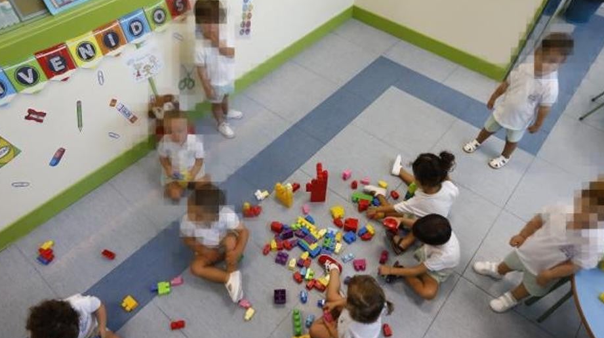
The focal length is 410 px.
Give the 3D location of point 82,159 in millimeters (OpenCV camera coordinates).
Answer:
(-1586, -70, 2963)

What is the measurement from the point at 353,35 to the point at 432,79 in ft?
3.50

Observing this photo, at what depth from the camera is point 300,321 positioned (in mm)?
2517

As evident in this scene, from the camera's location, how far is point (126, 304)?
8.47ft

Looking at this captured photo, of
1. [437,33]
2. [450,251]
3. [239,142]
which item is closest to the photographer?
[450,251]

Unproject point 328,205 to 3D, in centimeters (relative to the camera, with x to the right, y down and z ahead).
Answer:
(20, 28, 311)

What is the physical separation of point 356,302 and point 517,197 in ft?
6.36

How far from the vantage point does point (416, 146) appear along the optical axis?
11.6 ft

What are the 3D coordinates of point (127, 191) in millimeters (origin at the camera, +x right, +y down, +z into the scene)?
(-1344, 173, 3162)

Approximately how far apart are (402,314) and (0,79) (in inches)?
106

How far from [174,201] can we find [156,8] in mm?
1380

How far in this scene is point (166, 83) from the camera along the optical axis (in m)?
3.15

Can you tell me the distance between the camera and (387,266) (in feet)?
8.91

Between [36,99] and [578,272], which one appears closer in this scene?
[578,272]

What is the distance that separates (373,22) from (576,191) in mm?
3172

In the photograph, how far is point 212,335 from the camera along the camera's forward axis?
2501 millimetres

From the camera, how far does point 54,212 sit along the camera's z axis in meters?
3.01

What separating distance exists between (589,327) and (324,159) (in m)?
2.07

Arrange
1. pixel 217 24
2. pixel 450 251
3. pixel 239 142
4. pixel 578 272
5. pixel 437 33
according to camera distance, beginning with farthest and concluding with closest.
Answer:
pixel 437 33, pixel 239 142, pixel 217 24, pixel 450 251, pixel 578 272

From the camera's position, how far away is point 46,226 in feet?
9.77

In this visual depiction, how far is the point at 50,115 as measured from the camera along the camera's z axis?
2573mm

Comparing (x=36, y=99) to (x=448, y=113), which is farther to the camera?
(x=448, y=113)

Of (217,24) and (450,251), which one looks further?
(217,24)
